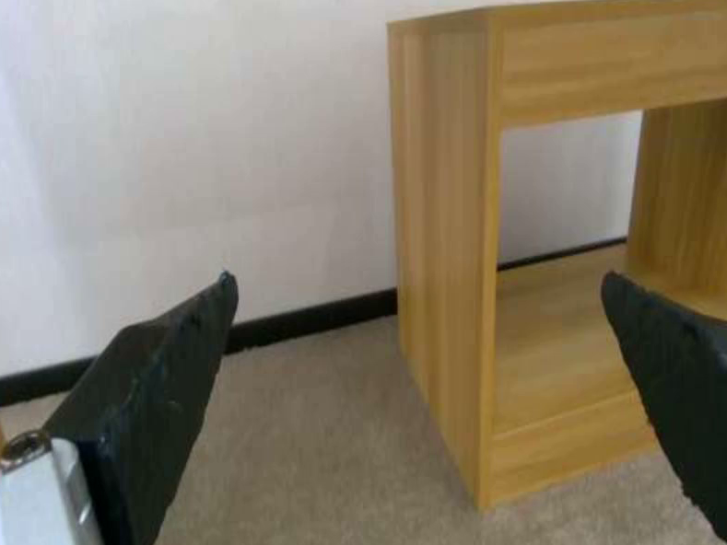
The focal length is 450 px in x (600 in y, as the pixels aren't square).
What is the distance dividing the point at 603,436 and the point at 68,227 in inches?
37.06

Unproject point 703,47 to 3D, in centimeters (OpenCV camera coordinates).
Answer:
(38.9, -19.4, 48.6)

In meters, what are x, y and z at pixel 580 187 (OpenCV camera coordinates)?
(0.519, -0.153, 1.035)

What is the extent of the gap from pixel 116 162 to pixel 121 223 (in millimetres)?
85

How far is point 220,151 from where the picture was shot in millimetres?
861

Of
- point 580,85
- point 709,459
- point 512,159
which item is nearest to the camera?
point 709,459

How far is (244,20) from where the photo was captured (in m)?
0.814

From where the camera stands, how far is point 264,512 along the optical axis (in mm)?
624

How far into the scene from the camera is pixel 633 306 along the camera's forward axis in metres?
0.105

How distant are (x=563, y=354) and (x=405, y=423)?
26.9 centimetres

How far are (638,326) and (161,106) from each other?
2.847 ft

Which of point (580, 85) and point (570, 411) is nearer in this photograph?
point (580, 85)

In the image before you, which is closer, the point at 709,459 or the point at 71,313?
the point at 709,459

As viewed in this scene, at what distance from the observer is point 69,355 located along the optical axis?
89.2 centimetres

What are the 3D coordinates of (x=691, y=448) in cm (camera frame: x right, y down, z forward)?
(6.8, 2.7, 8.7)

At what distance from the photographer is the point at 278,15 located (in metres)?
0.822

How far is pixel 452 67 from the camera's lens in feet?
1.706

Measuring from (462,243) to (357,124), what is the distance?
1.417 feet

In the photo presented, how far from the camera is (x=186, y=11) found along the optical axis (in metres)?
0.790

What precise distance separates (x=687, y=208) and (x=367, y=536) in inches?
29.69

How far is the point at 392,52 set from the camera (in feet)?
2.434

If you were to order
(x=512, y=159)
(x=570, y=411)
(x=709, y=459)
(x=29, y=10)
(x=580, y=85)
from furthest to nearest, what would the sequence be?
(x=512, y=159)
(x=29, y=10)
(x=570, y=411)
(x=580, y=85)
(x=709, y=459)

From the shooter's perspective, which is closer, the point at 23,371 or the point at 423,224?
the point at 423,224
